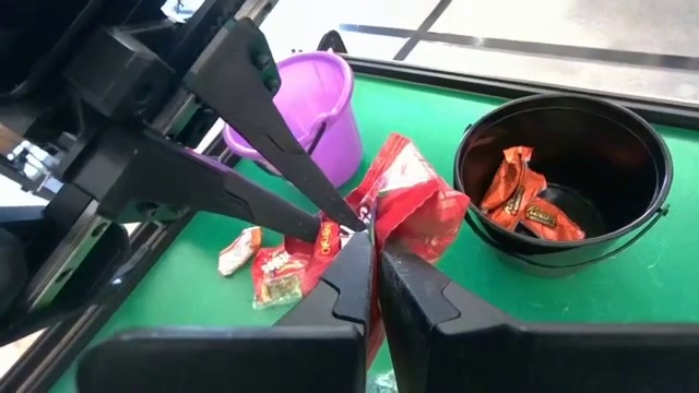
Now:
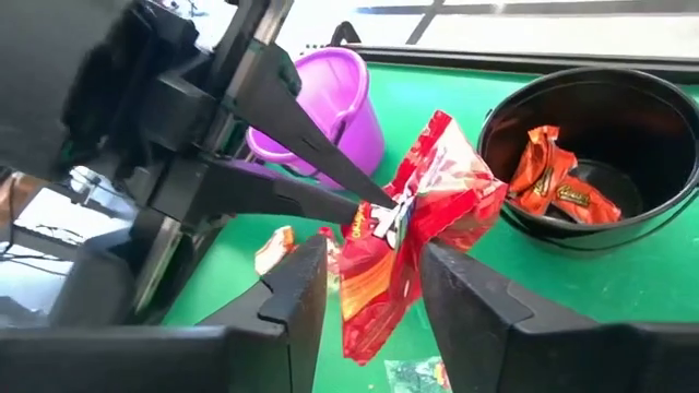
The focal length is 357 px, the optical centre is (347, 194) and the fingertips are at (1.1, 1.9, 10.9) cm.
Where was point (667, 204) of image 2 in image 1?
[628, 227]
